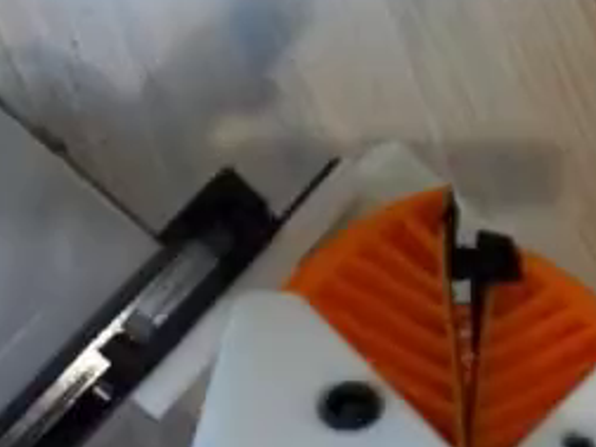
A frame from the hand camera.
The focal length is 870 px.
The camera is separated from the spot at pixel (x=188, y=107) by 38.7 cm.
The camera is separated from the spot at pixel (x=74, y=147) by 39.0 cm.
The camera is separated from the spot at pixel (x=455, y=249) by 18.1 cm.
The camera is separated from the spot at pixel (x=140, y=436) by 39.9 cm.
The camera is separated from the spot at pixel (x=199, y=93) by 38.7 cm.
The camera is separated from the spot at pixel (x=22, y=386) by 19.1 cm.
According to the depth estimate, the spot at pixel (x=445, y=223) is 18.1 cm from the camera.
